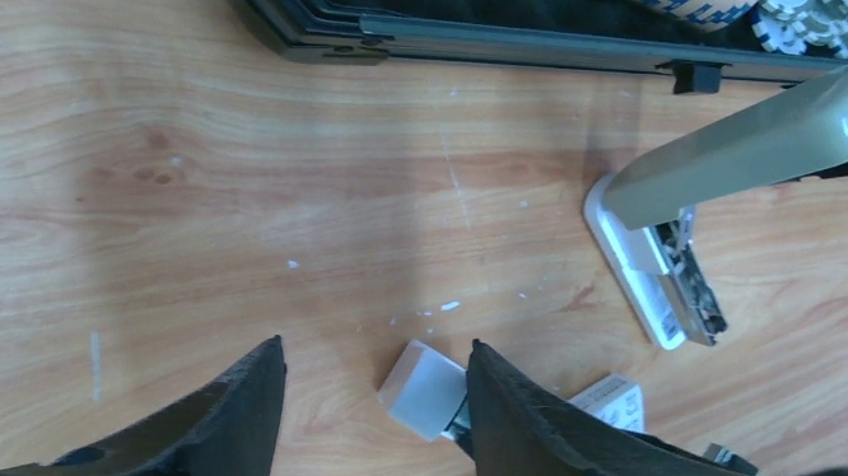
L/R of the stapler at (821, 125) w.r.t. gripper ... Right
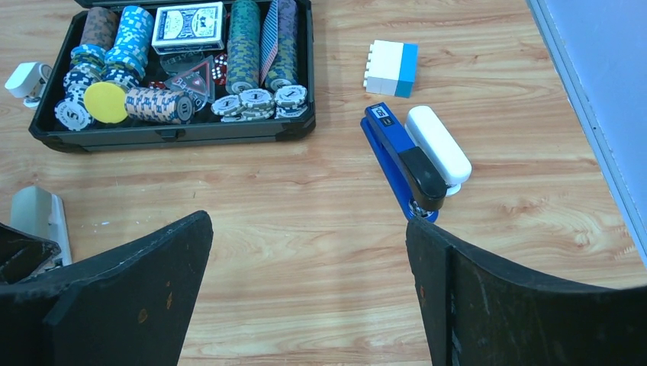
L/R of the blue stapler at (414, 178) w.r.t. gripper ... Right
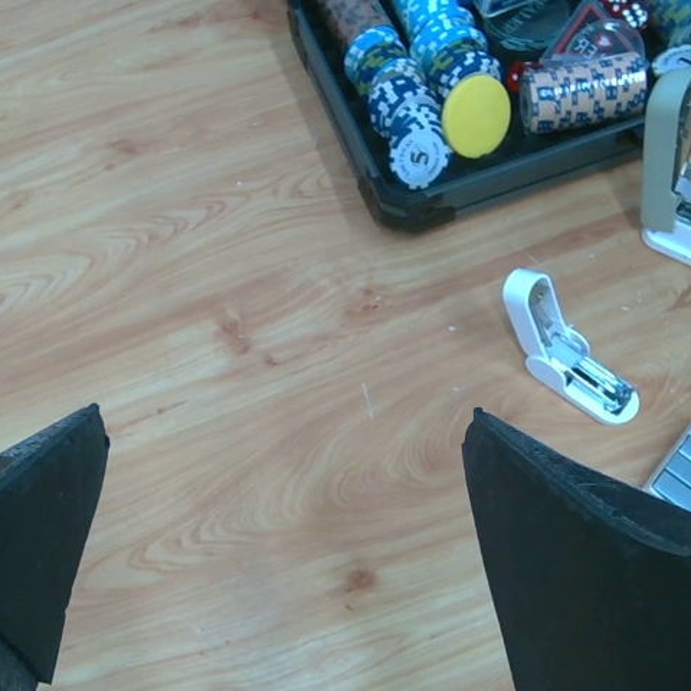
L/R of the poker case at (536, 161) w.r.t. gripper ... Right
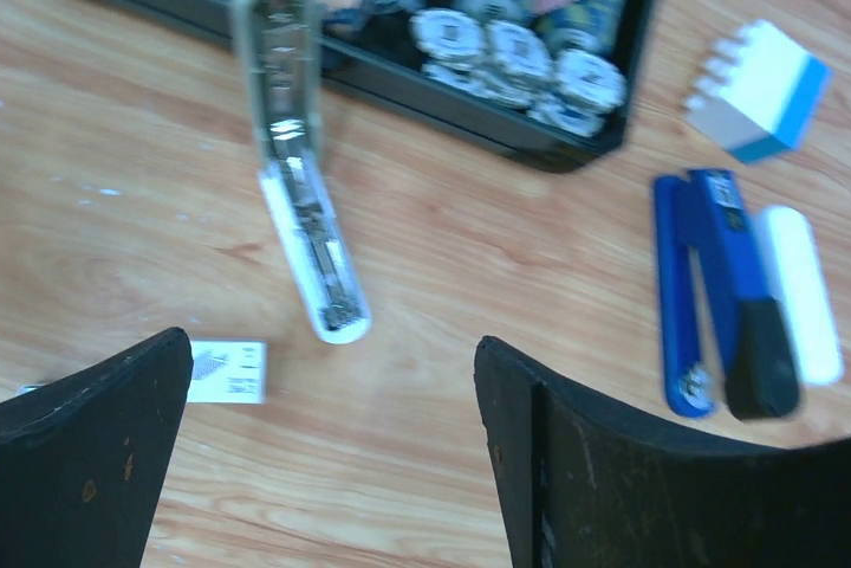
L/R of the stapler at (736, 259) w.r.t. gripper ... Right
